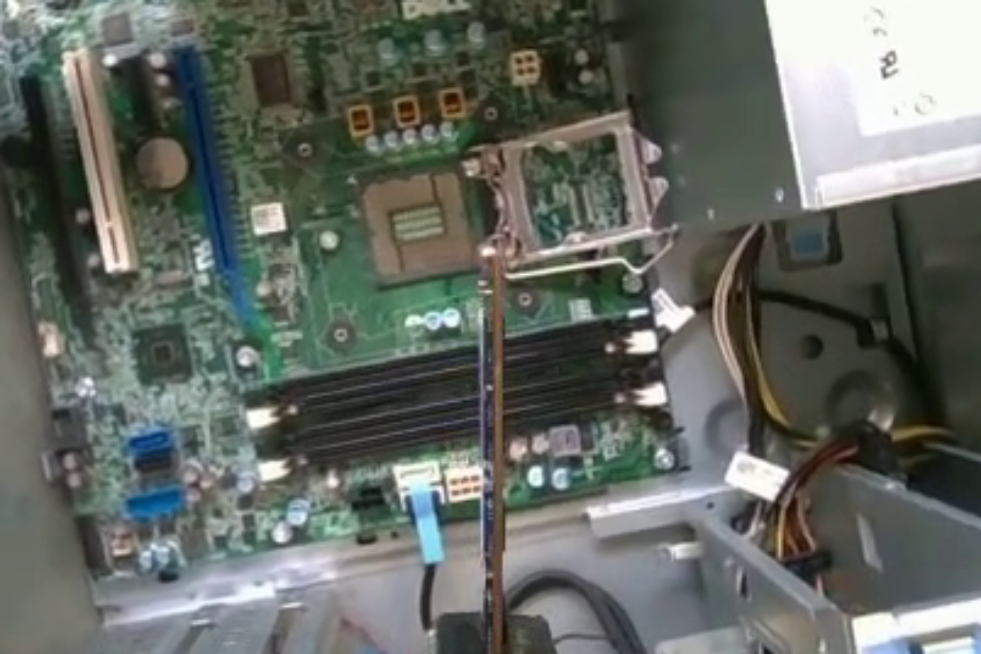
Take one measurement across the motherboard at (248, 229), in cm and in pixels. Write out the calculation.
Real size: about 24.5 cm
Opposite edges: (26, 267), (642, 164)
Size in the image = sqrt((642 - 26)^2 + (267 - 164)^2) = 625 px
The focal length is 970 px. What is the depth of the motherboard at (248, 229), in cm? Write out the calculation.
Distance from the camera = focal length * real size / size in the image = 970 * 24.5 / 625 = 38.0 cm
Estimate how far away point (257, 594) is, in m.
0.399
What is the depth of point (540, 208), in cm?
38.5
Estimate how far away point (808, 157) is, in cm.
24.4
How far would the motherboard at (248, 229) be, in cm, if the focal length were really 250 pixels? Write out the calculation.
Distance from the camera = focal length * real size / size in the image = 250 * 24.5 / 625 = 9.8 cm
